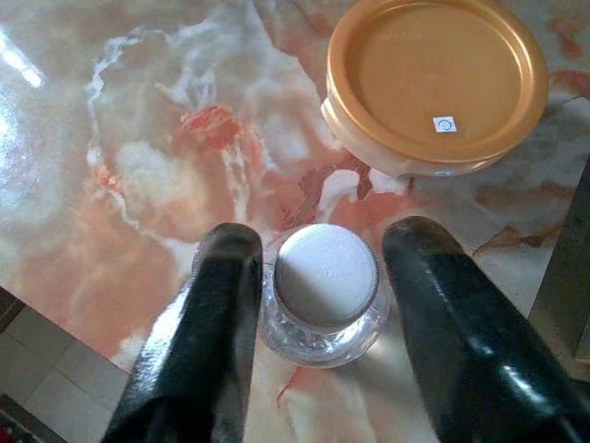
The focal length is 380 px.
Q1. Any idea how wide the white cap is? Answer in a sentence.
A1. I'd say 0.027 m.

